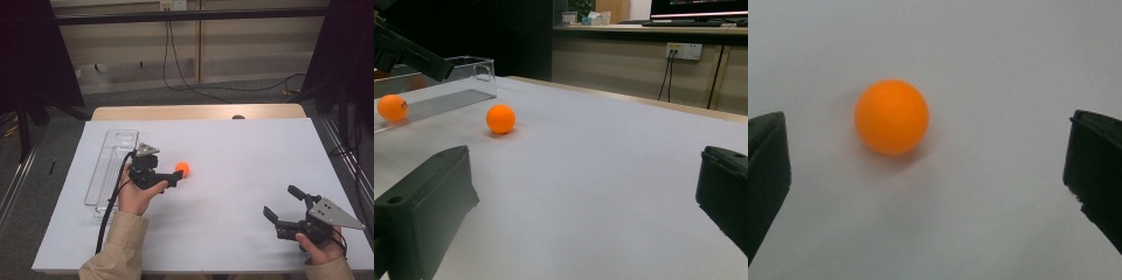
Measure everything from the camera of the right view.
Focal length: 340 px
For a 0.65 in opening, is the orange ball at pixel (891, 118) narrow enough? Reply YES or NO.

NO.

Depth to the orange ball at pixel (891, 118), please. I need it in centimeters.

16.8 cm.

